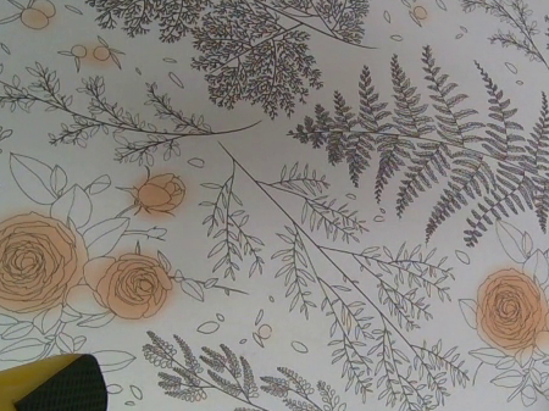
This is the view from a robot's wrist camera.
the large fern frond located at (454, 151) z distance from camera: 23.3 cm
depth reading for point (93, 240): 20.2 cm
distance camera to point (111, 325): 19.8 cm
point (253, 89) distance to camera: 22.3 cm
Distance (the large fern frond located at (454, 151), point (511, 155)): 3.4 cm
point (527, 343) camera distance: 22.2 cm
range point (111, 325) to point (193, 104): 10.0 cm
